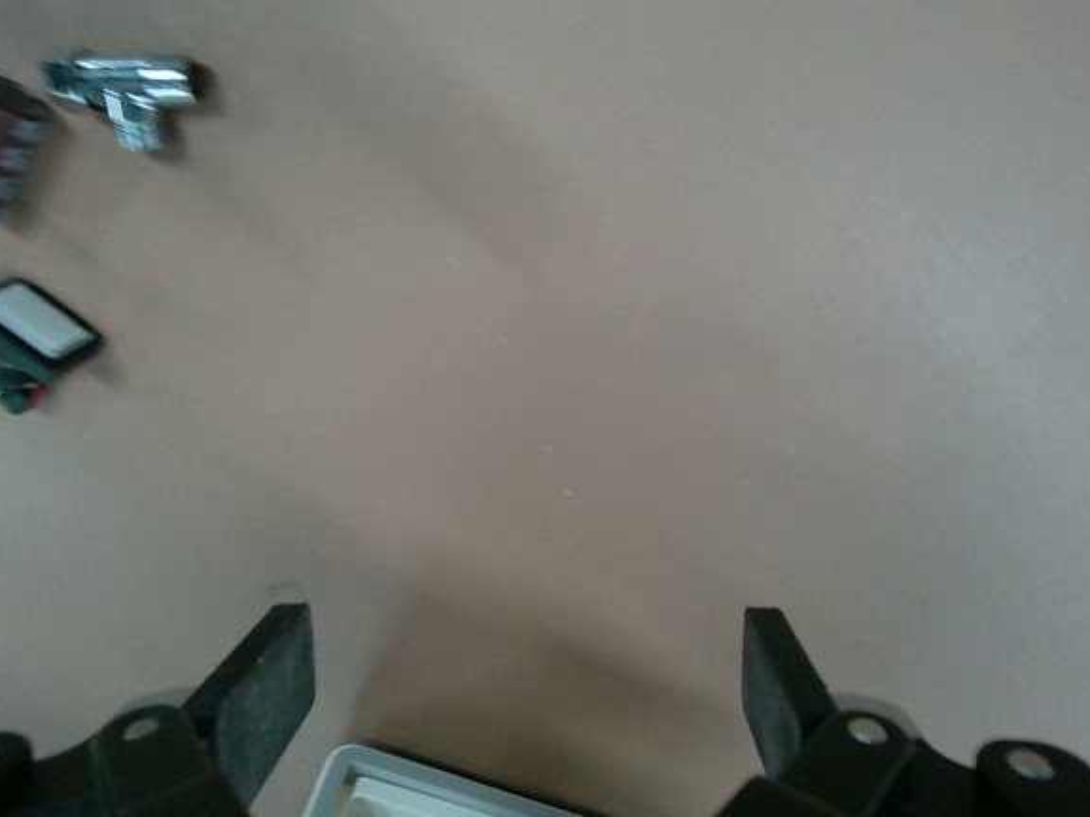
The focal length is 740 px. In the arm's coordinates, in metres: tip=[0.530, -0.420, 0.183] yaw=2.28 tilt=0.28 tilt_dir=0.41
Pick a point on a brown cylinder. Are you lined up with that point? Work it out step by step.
Brown cylinder: pixel (6, 121)
Going straight down, the gripper lands at: (584, 364)
Offset right in the image ≈ -0.236 m
Offset up in the image ≈ 0.112 m
Image right, in the arm's axes = (cos(yaw), sin(yaw)) = (cos(2.28), sin(2.28)) = (-0.651, 0.759)
Image up, in the arm's axes = (-sin(yaw), cos(yaw)) = (-0.759, -0.651)
Move = offset right × image right + offset up × image up = -0.236 × (-0.651, 0.759) + 0.112 × (-0.759, -0.651) = (0.069, -0.252) m
New position = tip + move = (0.530, -0.420) + (0.069, -0.252) = (0.599, -0.672) m
Distance to move = √(0.069² + (-0.252)²) = 0.261 m
Lined up (within 0.02 m)? 0.261 ≥ 0.02, so no
